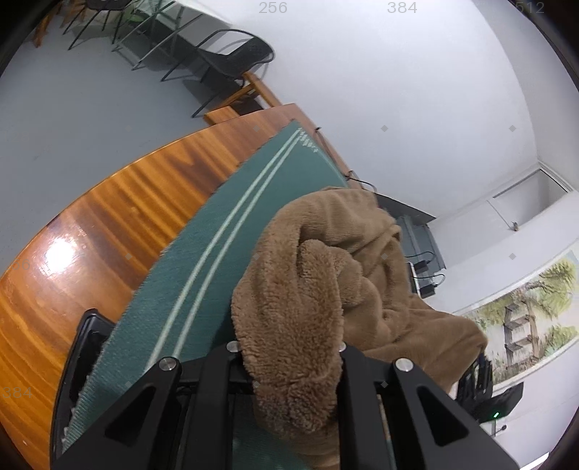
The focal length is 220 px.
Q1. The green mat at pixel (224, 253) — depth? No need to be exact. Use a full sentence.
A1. Along the camera's viewing axis, the green mat at pixel (224, 253) is 191 mm out.

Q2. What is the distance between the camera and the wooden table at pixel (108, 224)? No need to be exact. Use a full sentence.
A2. The wooden table at pixel (108, 224) sits 121 mm from the camera.

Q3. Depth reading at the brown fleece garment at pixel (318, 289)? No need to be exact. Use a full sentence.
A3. The brown fleece garment at pixel (318, 289) sits 98 mm from the camera.

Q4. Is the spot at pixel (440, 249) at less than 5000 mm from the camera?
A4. yes

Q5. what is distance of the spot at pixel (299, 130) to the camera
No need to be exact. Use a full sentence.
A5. The depth of the spot at pixel (299, 130) is 529 mm.

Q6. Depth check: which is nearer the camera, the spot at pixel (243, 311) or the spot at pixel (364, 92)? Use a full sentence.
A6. Out of the spot at pixel (243, 311) and the spot at pixel (364, 92), closest to the camera is the spot at pixel (243, 311).

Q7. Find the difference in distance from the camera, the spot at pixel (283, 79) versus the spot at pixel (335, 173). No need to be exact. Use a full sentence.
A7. The spot at pixel (283, 79) sits deeper in the scene than the spot at pixel (335, 173), by 977 mm.

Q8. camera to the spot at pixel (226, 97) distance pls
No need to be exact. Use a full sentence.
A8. From the lens, the spot at pixel (226, 97) is about 1733 mm away.

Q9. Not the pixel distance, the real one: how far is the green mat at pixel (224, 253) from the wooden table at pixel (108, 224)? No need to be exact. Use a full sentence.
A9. Measured in 3D, the distance from the green mat at pixel (224, 253) to the wooden table at pixel (108, 224) is 103 mm.

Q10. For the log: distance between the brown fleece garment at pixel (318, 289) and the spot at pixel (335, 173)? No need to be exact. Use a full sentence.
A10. Between the brown fleece garment at pixel (318, 289) and the spot at pixel (335, 173), the distance is 559 mm.

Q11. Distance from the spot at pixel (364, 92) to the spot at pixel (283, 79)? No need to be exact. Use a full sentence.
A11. From the spot at pixel (283, 79) to the spot at pixel (364, 92) it is 722 mm.

